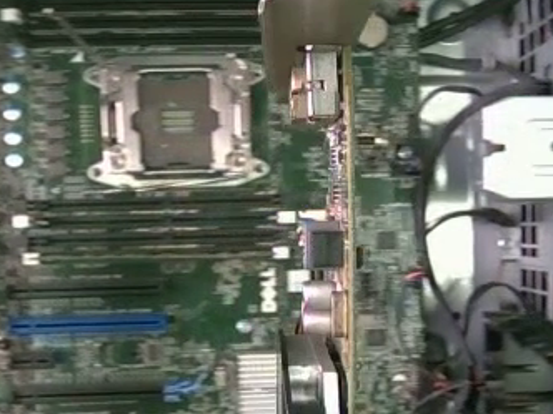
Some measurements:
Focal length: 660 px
Q1. Estimate how far from the lens the spot at (154, 233) is.
A1. Approx. 38cm

Q2. I'd like the distance from the camera to the motherboard located at (155, 291).
A2. Approx. 38cm

Q3. In this picture, how far from the camera is the spot at (195, 374)?
A3. Approx. 38cm

Q4. If you stretched a string from the spot at (154, 233) straight to the motherboard located at (155, 291), how long would it be?
A4. Approx. 3cm

Q5. What's the depth to the spot at (382, 202)?
A5. Approx. 39cm

Q6. How far is the spot at (413, 223) from me, looking through this camera?
A6. Approx. 39cm

